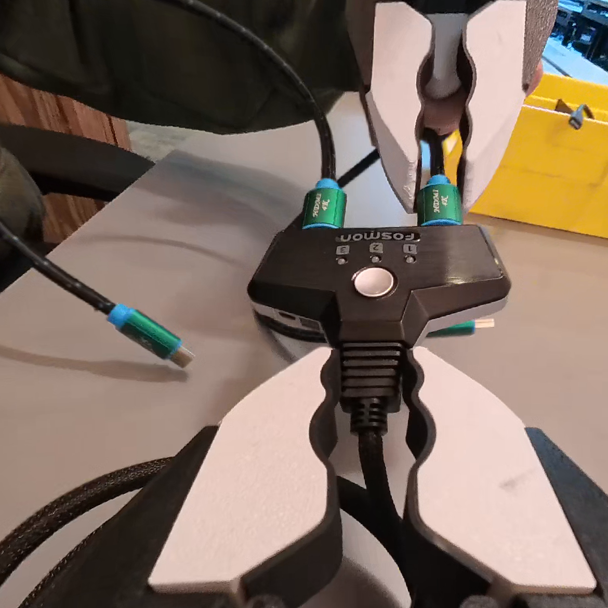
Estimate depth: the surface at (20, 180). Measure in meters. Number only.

0.368

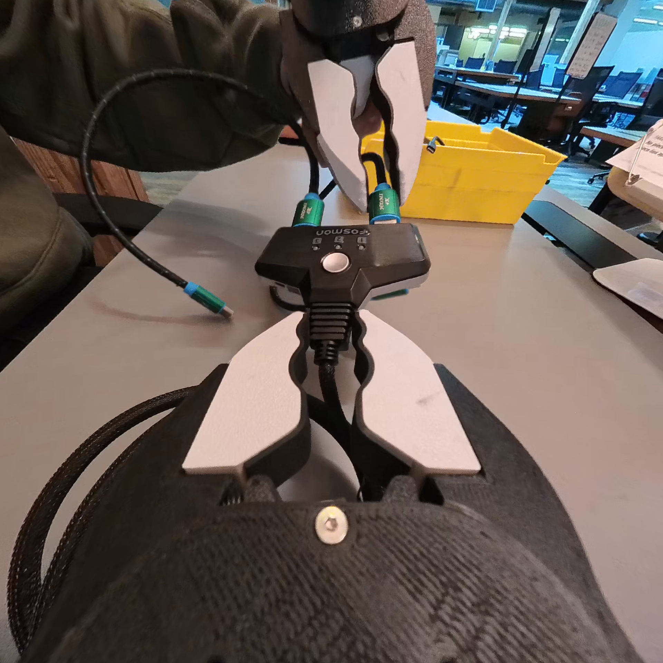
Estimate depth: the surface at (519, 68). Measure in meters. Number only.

3.883

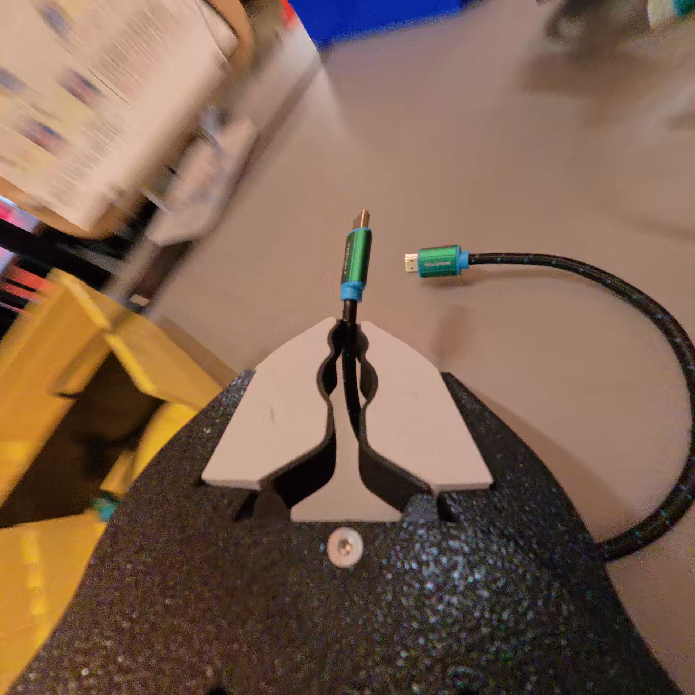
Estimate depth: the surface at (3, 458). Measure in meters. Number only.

0.317

